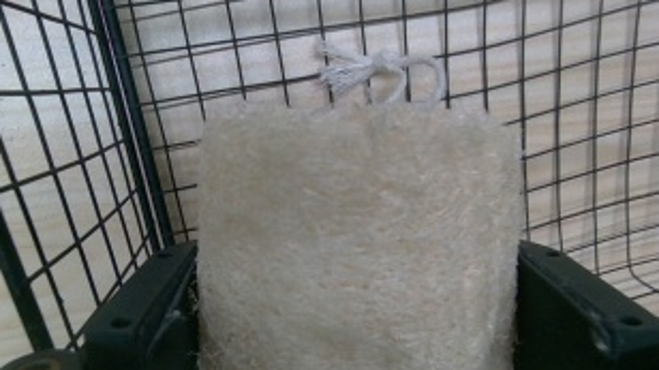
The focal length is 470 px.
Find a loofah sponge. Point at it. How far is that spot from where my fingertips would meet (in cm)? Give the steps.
Where the fingertips would meet: at (347, 272), depth: about 11.4 cm
Loofah sponge: at (360, 225), depth: about 7.1 cm
Forward = object depth - fingertip depth = 7.1 - 11.4 = -4.3 cm
Right of the fingertips: about -0.2 cm
Down from the fingertips: about -1.0 cm
Distance = sqrt(forward^2 + right^2 + down^2) = sqrt((-4.3)^2 + (-0.2)^2 + (-1.0)^2) = 4.4 cm
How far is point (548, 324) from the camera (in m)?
0.079
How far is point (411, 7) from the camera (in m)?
0.140
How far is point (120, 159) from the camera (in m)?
0.138
